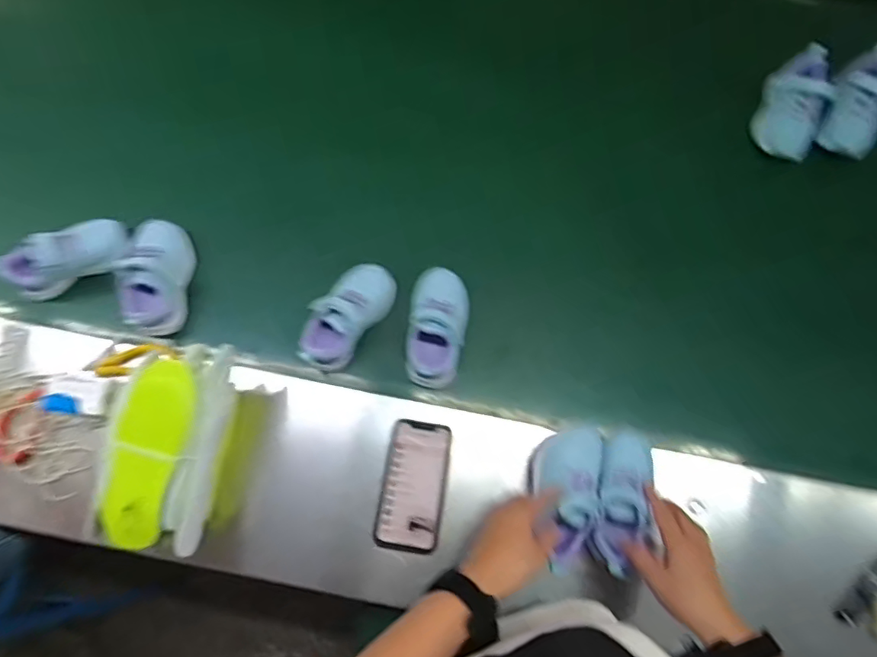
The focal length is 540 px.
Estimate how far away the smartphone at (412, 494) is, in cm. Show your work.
Edge pixels: (425, 422), (403, 550)
True span across the view ≈ 15.8 cm
Span in pixels = sqrt((425 - 403)^2 + (550 - 422)^2) = 130 px
Depth = focal length * true span / span in pixels = 540 * 15.8 / 130 = 65.6 cm
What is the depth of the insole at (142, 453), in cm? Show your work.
Edge pixels: (170, 356), (114, 546)
True span across the view ≈ 19.6 cm
Span in pixels = sqrt((170 - 114)^2 + (546 - 356)^2) = 198 px
Depth = focal length * true span / span in pixels = 540 * 19.6 / 198 = 53.5 cm
